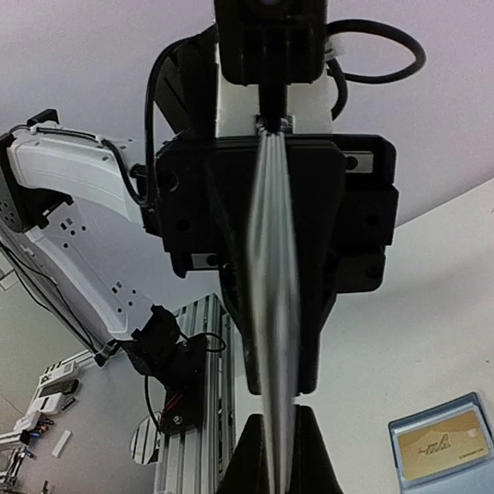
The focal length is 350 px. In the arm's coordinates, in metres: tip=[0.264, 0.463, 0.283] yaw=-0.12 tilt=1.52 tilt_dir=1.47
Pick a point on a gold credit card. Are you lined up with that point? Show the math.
Gold credit card: pixel (434, 448)
Spot straight below the gripper: below the picture
Gap right in the picture ≈ 0.047 m
Gap up in the picture ≈ 0.092 m
Picture right, in the arm's axes = (cos(yaw), sin(yaw)) = (cos(-0.12), sin(-0.12)) = (0.993, -0.120)
Picture up, in the arm's axes = (-sin(yaw), cos(yaw)) = (0.120, 0.993)
Move = gap right · picture right + gap up · picture up = 0.047 · (0.993, -0.120) + 0.092 · (0.120, 0.993) = (0.058, 0.086) m
Target = tip + move = (0.264, 0.463) + (0.058, 0.086) = (0.322, 0.549) m
Distance to move = √(0.058² + 0.086²) = 0.104 m
Lined up (within 0.02 m)? 0.104 ≥ 0.02, so no
